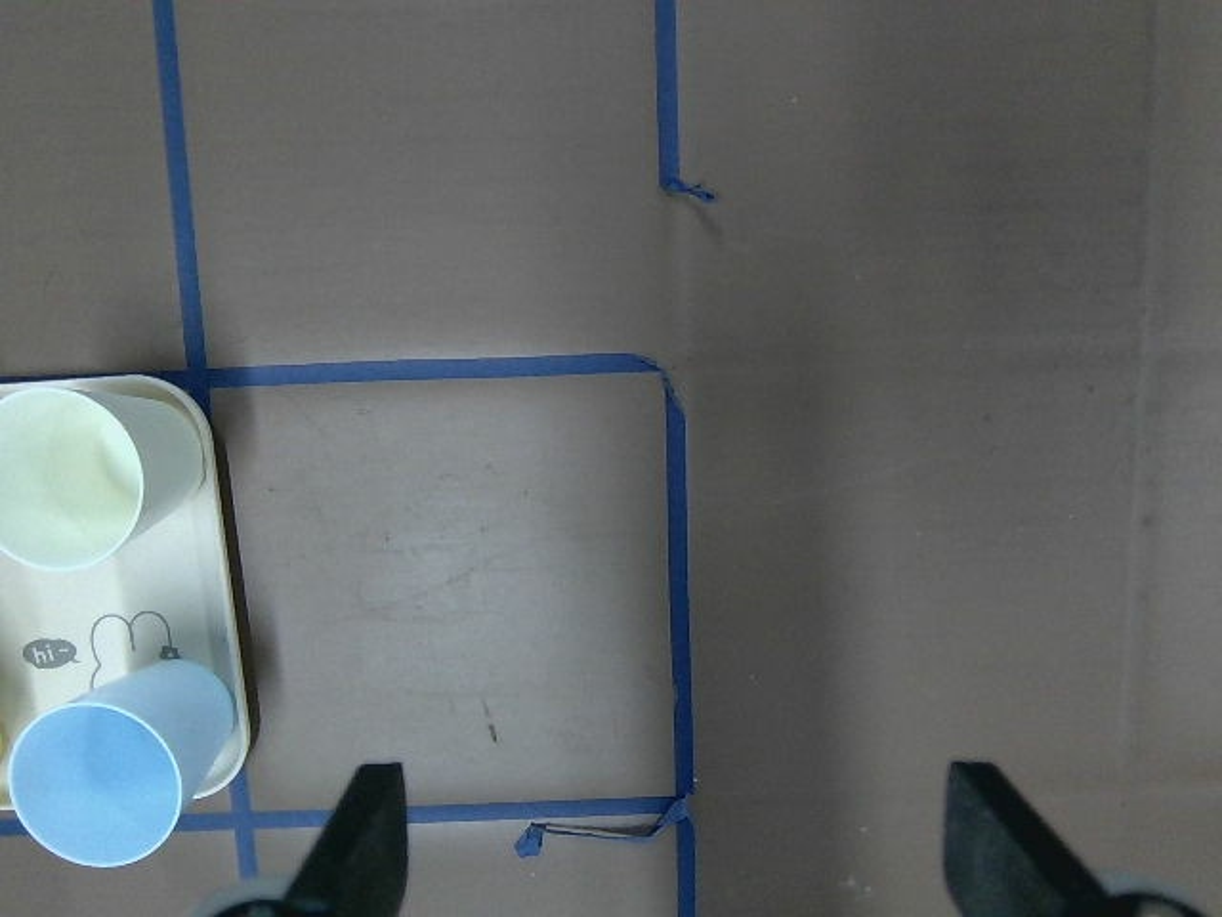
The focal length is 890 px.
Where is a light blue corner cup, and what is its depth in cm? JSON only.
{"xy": [107, 768], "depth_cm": 44.0}
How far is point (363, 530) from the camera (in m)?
0.460
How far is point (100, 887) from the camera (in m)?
0.489
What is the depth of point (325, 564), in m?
0.463
